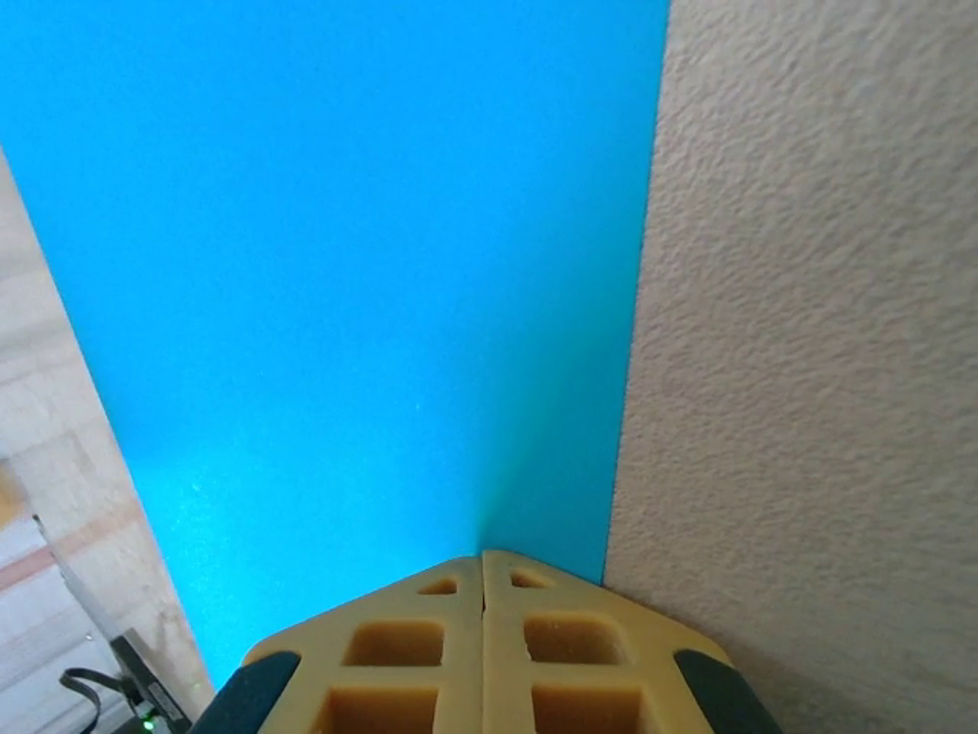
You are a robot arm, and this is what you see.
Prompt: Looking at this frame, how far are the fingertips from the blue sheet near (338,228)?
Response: ~0.057 m

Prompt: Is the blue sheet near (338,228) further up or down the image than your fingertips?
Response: up

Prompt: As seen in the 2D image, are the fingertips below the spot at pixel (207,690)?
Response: no

